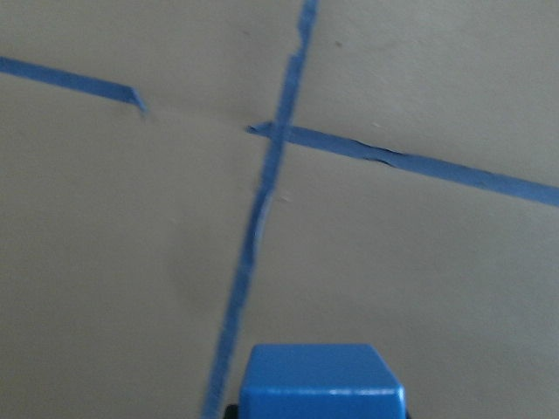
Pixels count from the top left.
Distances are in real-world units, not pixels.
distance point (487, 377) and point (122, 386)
about 19.9 centimetres

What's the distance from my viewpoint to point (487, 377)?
about 21.2 centimetres

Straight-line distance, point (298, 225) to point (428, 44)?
about 12.9 centimetres

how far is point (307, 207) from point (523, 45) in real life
about 15.3 centimetres

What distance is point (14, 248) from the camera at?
about 23.9 centimetres

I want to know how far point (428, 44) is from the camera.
about 23.2 centimetres

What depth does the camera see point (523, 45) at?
about 22.8 centimetres

